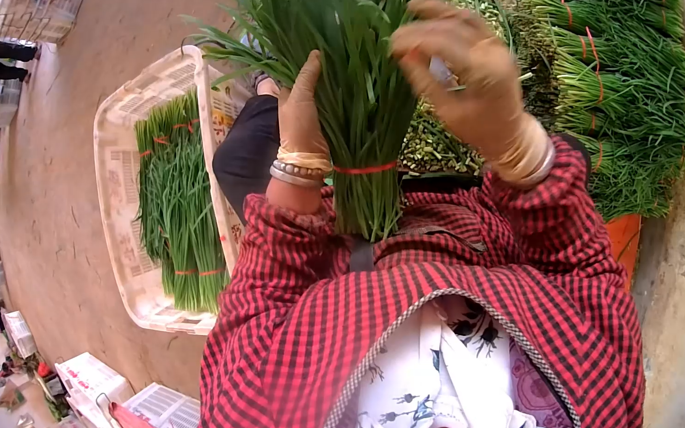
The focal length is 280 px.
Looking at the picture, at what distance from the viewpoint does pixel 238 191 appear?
0.482 meters

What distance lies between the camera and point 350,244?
39.2cm

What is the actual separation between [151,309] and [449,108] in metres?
0.931

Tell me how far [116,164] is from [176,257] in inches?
15.23

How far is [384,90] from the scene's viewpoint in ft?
0.912

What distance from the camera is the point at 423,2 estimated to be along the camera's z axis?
174 mm

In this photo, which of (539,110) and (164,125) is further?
(164,125)

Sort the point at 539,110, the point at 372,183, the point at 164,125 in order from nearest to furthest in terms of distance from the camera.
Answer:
1. the point at 372,183
2. the point at 539,110
3. the point at 164,125

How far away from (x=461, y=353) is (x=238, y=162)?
443mm

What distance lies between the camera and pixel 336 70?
0.276 meters

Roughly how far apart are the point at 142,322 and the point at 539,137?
0.949 metres

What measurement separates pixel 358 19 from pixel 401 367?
33.0 centimetres

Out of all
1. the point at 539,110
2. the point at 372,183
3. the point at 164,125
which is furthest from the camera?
the point at 164,125

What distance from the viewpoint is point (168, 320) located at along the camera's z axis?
649 millimetres

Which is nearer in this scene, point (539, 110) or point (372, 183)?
point (372, 183)

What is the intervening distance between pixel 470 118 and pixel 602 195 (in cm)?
81.3

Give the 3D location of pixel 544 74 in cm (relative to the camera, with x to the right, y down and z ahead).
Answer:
(49.1, -33.0, 49.5)

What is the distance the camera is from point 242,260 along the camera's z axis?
13.53 inches

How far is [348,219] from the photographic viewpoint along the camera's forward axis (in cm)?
39.3

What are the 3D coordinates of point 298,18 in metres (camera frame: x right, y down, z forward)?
(-0.046, -0.206, 0.246)

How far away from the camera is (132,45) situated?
0.964 meters

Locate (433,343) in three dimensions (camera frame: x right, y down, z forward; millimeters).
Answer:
(72, 102, 198)
